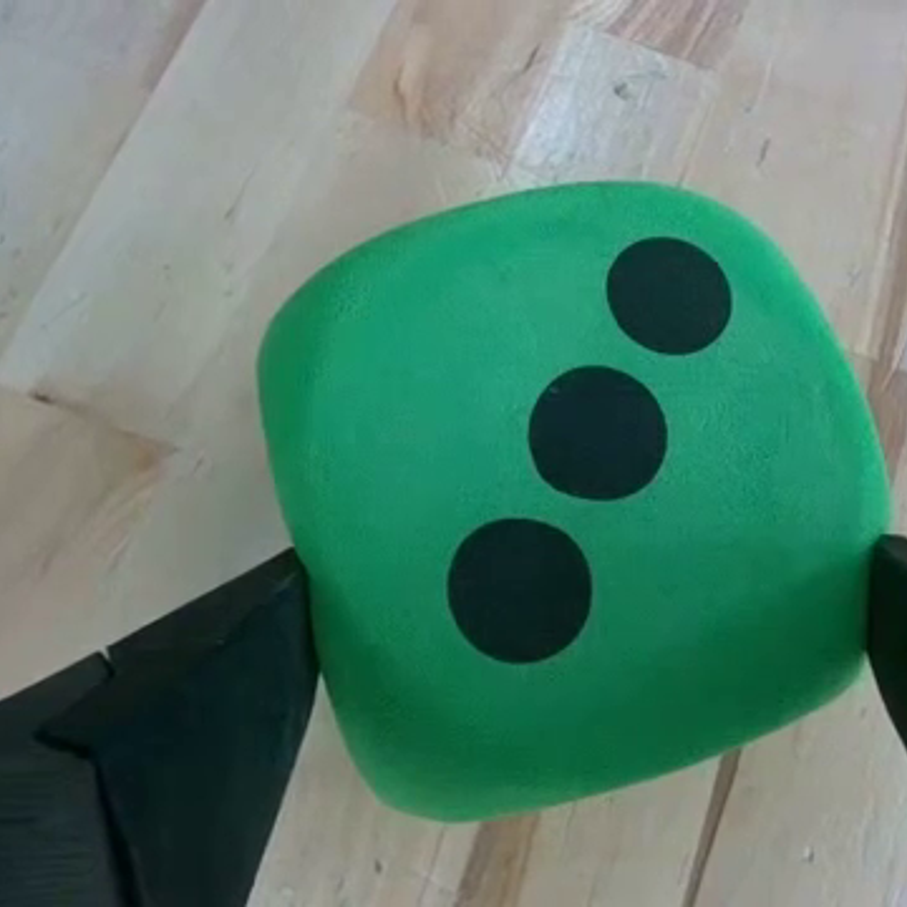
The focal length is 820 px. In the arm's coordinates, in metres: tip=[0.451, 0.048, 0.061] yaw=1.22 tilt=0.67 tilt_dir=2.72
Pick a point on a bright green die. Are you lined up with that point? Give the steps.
Bright green die: pixel (578, 464)
Spot straight below the gripper: (611, 588)
Error right in the image ≈ -0.006 m
Error up in the image ≈ 0.013 m
Image right, in the arm's axes = (cos(yaw), sin(yaw)) = (cos(1.22), sin(1.22)) = (0.344, 0.939)
Image up, in the arm's axes = (-sin(yaw), cos(yaw)) = (-0.939, 0.344)
Move = error right × image right + error up × image up = -0.006 × (0.344, 0.939) + 0.013 × (-0.939, 0.344) = (-0.014, -0.001) m
Goal = tip + move = (0.451, 0.048) + (-0.014, -0.001) = (0.437, 0.047) m
Length of the move = √((-0.014)² + (-0.001)²) = 0.014 m
Lined up (within 0.02 m)? 0.014 < 0.02, so yes
